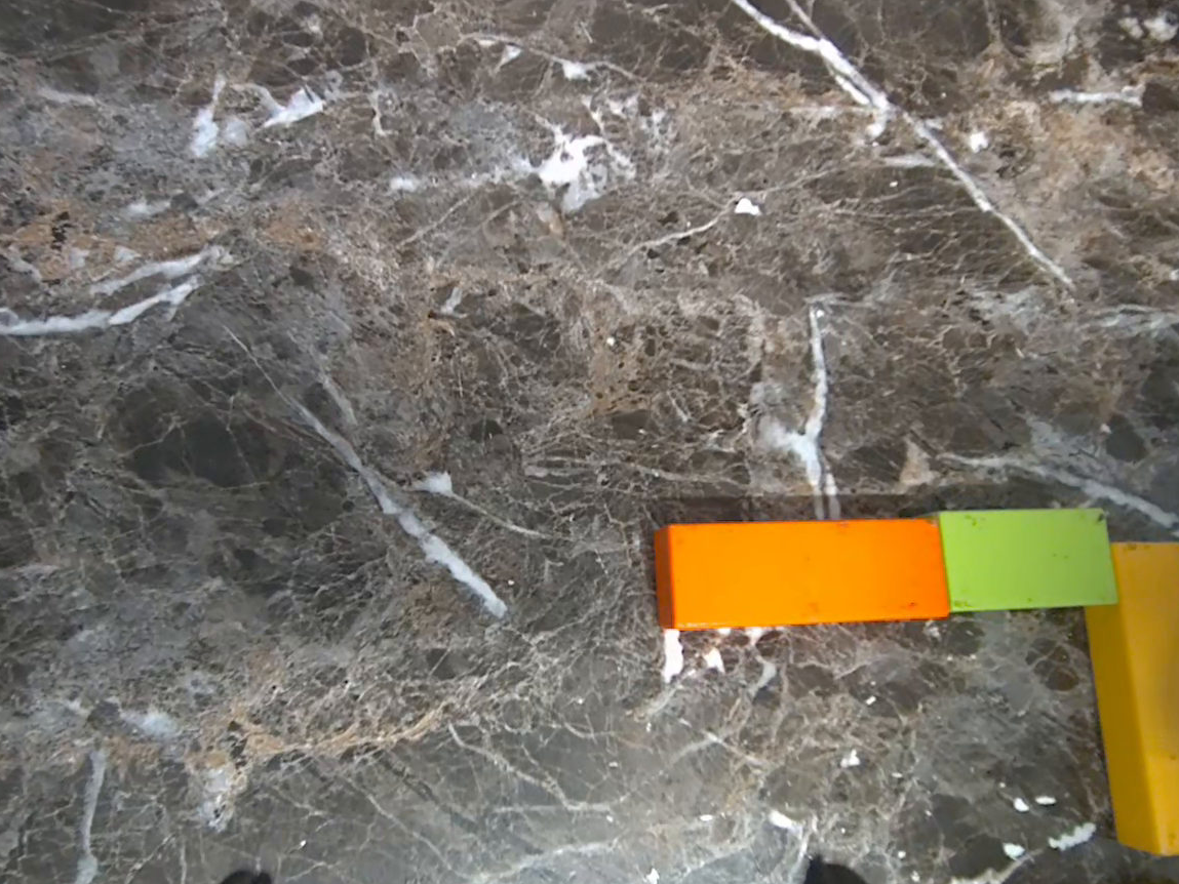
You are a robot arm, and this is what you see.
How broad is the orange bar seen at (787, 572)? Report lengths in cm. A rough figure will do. 3cm
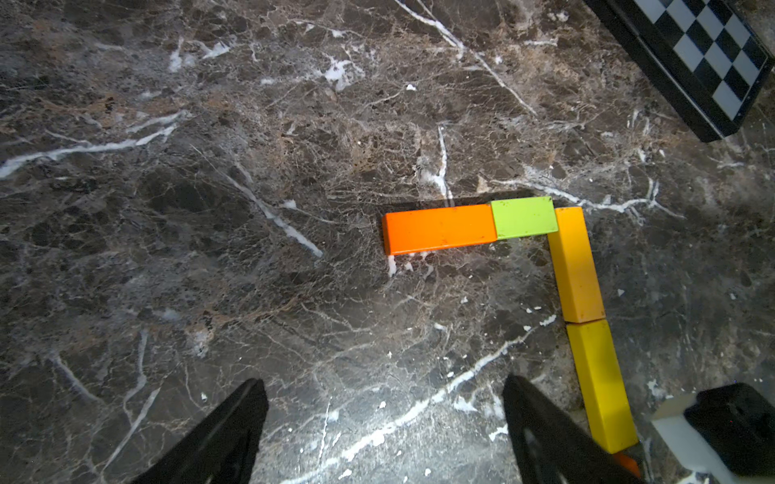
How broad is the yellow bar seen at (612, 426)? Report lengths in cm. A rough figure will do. 3cm
